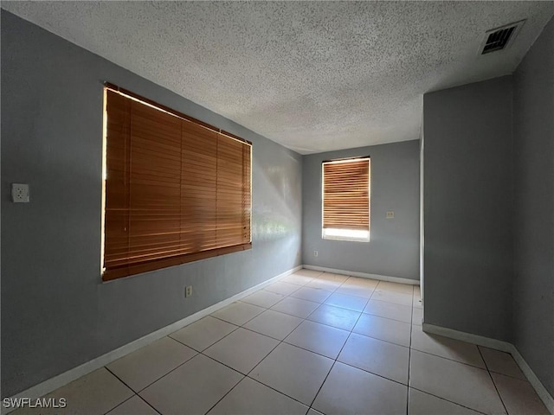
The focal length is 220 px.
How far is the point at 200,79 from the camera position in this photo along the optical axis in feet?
6.91

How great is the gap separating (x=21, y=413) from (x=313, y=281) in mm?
3439

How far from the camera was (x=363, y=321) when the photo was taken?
8.30ft

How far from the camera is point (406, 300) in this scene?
10.2ft

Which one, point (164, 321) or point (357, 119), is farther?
point (357, 119)

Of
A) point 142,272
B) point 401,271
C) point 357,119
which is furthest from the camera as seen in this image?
point 401,271

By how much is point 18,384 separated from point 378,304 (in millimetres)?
3385

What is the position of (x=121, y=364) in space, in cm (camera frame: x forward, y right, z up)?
(179, -126, -128)

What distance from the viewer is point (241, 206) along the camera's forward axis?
3227 millimetres

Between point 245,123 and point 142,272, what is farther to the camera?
point 245,123

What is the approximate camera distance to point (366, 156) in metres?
4.21

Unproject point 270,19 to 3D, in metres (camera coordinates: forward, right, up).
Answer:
(1.42, -0.04, 1.21)

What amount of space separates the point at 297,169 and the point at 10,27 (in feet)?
12.9

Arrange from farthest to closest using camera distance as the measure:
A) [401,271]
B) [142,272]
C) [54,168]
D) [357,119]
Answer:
[401,271] → [357,119] → [142,272] → [54,168]

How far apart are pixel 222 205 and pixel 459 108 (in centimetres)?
282

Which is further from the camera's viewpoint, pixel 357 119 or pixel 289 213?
pixel 289 213

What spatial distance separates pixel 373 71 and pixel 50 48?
8.16 ft

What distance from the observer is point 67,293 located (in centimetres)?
161

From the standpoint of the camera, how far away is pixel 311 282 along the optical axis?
392 cm

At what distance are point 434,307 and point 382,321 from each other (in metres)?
0.56

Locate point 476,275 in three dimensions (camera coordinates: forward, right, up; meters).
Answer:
(2.12, 1.91, -0.65)

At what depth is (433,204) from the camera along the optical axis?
231 cm

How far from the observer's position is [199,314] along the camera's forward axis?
256 cm
